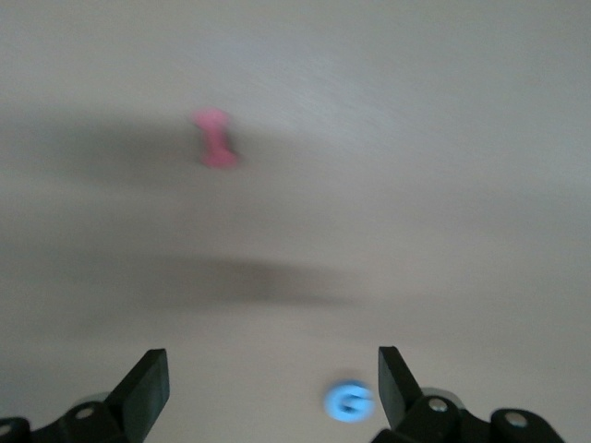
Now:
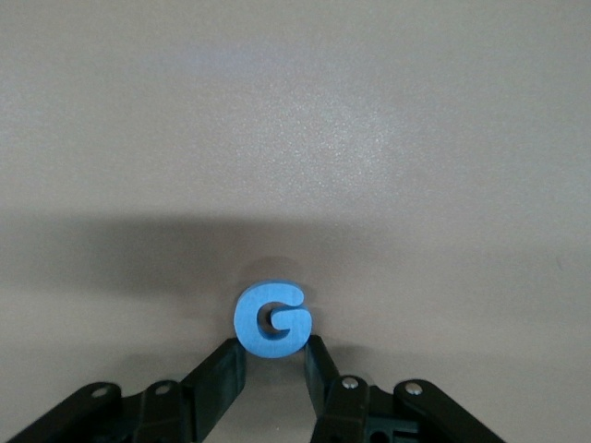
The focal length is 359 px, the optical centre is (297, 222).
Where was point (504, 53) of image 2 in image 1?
[519, 270]
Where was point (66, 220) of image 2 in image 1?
[272, 362]
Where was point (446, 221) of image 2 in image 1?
[474, 355]
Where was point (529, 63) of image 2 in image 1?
[532, 274]
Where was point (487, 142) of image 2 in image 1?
[502, 315]
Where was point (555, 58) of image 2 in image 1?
[546, 271]
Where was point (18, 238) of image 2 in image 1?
[246, 371]
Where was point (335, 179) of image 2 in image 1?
[418, 337]
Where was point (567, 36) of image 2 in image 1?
[554, 260]
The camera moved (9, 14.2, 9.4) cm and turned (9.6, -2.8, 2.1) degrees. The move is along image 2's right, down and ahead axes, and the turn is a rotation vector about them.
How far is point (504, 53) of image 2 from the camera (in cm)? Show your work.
Match in image 1: (519, 270)
Lens distortion: small
Without the rotation = (519, 270) rotated by (-9.6, 2.8, -2.1) degrees = (556, 327)
Parallax in y = 327 − 53 = 274 px
Pixels from centre = 327 − 222 = 105 px
Depth = (focal length × move down − pixels from centre × move ahead) ÷ parallax = (359 × 14.2 − 105 × 9.4) ÷ 274 = (5097.8 − 987) ÷ 274 = 4110.8 ÷ 274 = 15.0 cm
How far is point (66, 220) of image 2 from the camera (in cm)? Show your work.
Match in image 1: (272, 362)
Lens distortion: small
Without the rotation = (272, 362) rotated by (-9.6, 2.8, -2.1) degrees = (295, 437)
Parallax in x = 295 − 66 = 229 px
Pixels from centre = 295 − 297 = -2 px
Depth = (focal length × move right − pixels from centre × move ahead) ÷ parallax = (359 × 9 − (-2) × 9.4) ÷ 229 = (3231 − (-18.8)) ÷ 229 = 3249.8 ÷ 229 = 14.2 cm
